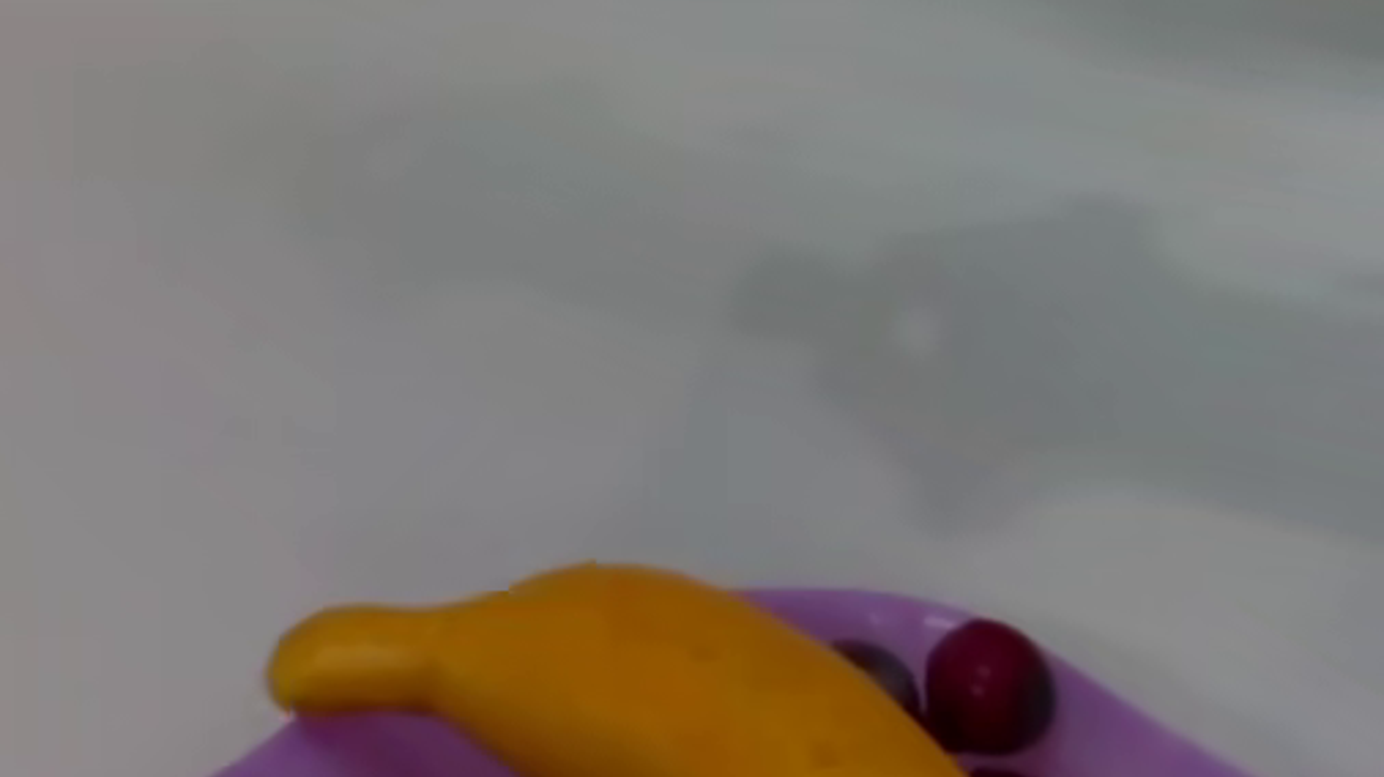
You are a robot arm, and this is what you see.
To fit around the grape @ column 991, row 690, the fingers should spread 2.2cm.
